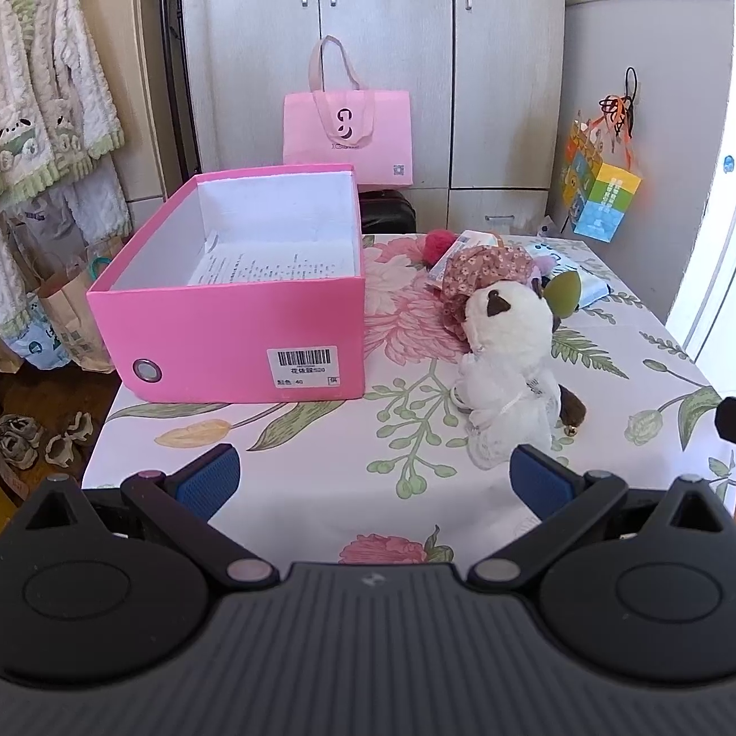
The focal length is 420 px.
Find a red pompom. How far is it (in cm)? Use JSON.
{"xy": [439, 241], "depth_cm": 46.7}
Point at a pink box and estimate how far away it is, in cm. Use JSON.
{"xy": [235, 297], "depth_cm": 26.0}
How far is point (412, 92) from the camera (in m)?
0.970
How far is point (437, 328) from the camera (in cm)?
40.2
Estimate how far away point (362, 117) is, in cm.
91.5
